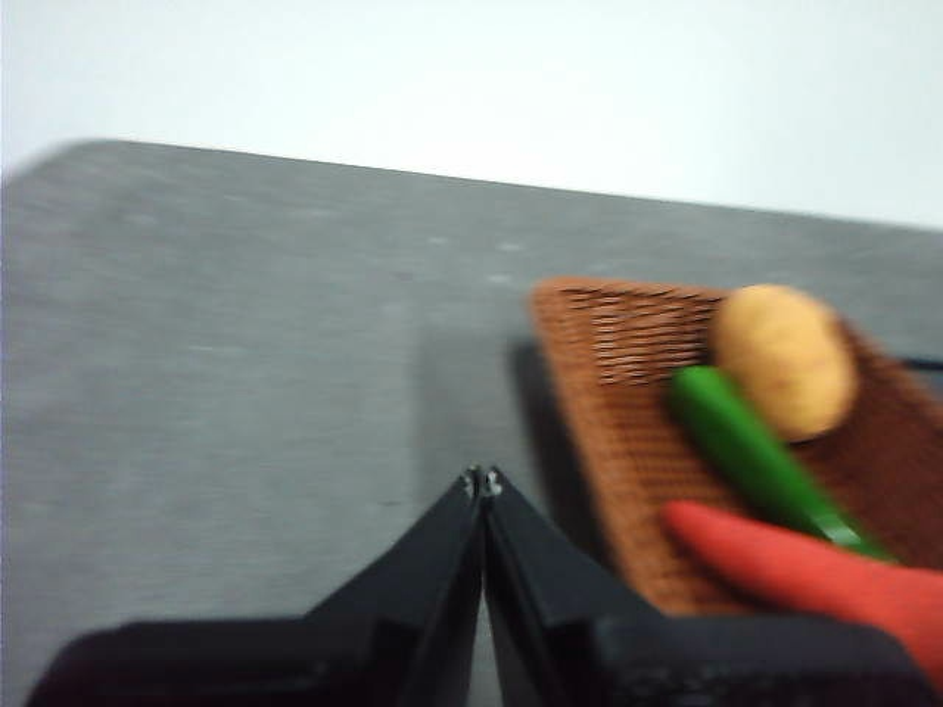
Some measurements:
How far to the left or right of where the gripper is pointing is the green pepper? [mm] right: 123 millimetres
Whether the wicker basket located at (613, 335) is to the gripper's right. yes
How far must the end effector move forward until its tips are level with the green pepper? [mm] 189 millimetres
